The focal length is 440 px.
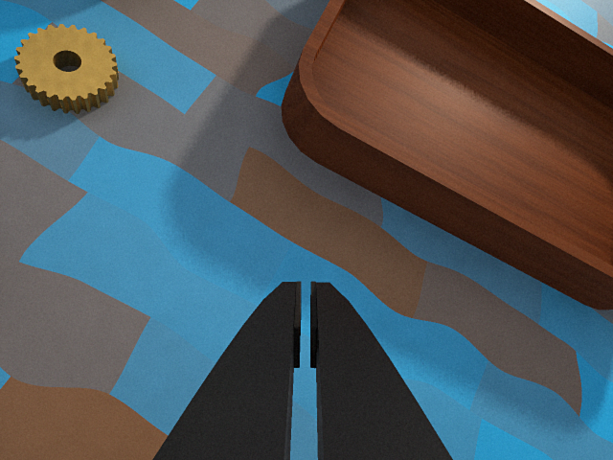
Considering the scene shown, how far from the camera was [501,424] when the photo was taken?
24.2cm

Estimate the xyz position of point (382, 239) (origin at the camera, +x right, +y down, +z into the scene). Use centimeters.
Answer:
(4.5, 0.5, 25.9)

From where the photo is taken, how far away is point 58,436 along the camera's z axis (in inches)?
7.15

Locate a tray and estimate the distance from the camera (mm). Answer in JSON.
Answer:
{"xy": [473, 123], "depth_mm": 309}

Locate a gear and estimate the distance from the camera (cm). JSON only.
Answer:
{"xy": [63, 54], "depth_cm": 22.8}

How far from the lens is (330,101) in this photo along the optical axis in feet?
0.911

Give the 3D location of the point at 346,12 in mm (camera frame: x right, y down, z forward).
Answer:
(28, -150, 307)

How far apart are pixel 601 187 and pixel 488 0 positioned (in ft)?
0.526

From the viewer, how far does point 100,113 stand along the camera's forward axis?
0.764 ft

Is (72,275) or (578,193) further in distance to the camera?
(578,193)

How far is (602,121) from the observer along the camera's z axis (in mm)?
353

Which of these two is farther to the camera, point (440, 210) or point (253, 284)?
point (440, 210)

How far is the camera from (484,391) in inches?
9.68

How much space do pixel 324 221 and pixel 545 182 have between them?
0.171 metres

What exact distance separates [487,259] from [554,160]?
10.5cm

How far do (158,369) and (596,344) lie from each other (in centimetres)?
26.3

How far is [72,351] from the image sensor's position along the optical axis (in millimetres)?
193

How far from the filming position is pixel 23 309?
0.193m

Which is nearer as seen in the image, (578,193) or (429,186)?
(429,186)
